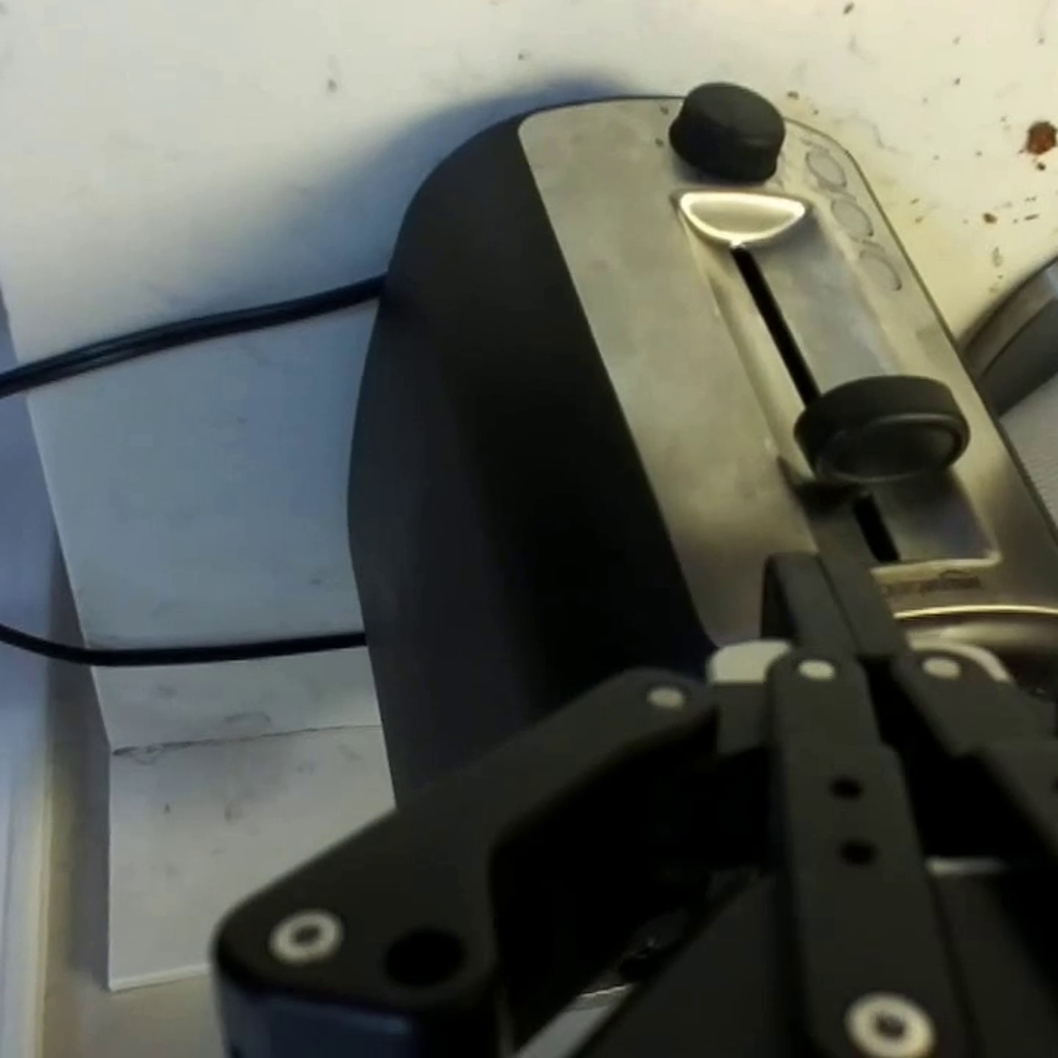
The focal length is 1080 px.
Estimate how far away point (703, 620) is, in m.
0.198
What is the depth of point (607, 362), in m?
0.232
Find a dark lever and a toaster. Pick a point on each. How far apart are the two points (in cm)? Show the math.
Dark lever: at (885, 426), depth ≈ 20.9 cm
Toaster: at (507, 443), depth ≈ 24.0 cm
Offset across the image ≈ 7.7 cm
Depth offset = 24.0 − 20.9 = 3.1 cm
Distance = √(offset across the image² + depth offset²) = √(7.7² + 3.1²) = 8.3 cm
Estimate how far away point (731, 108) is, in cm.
26.9
